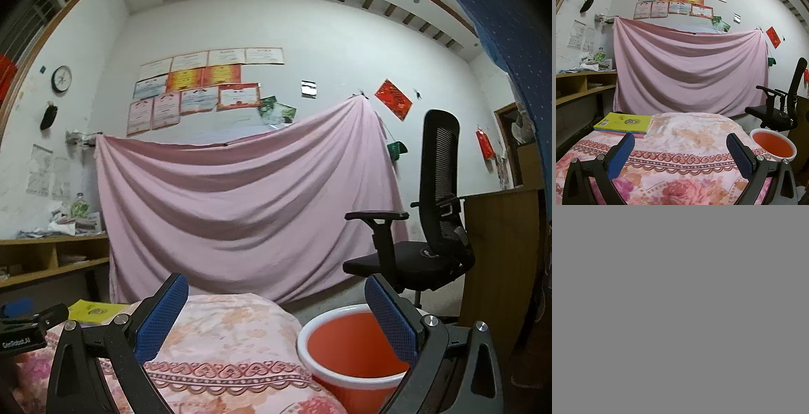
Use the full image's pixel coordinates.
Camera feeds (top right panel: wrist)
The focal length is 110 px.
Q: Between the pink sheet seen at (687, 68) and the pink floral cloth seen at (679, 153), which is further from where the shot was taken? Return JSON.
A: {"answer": "pink sheet"}
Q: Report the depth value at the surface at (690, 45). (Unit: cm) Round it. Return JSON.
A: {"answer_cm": 99}
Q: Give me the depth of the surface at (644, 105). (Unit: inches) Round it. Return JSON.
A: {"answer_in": 41}
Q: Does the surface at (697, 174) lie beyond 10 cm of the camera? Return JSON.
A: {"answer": true}
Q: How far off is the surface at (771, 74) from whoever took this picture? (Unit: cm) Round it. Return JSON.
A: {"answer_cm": 115}
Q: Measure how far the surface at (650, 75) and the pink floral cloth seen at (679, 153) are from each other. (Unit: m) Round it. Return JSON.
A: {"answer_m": 0.89}
